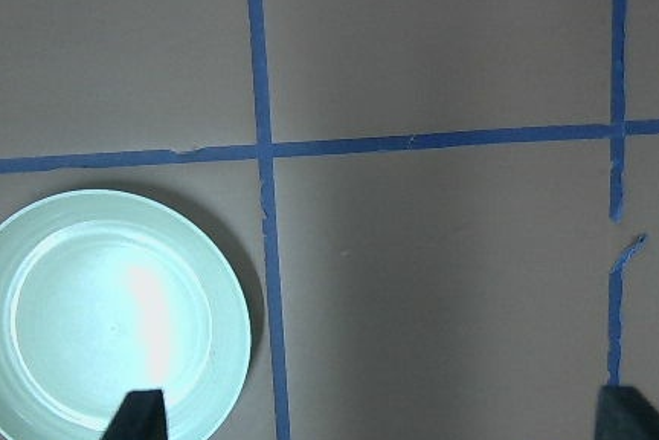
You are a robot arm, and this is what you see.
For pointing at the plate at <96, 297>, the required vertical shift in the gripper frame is down.
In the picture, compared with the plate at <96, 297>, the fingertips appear lower.
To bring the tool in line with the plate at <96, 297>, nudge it left.
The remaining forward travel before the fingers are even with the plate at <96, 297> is 323 millimeters.
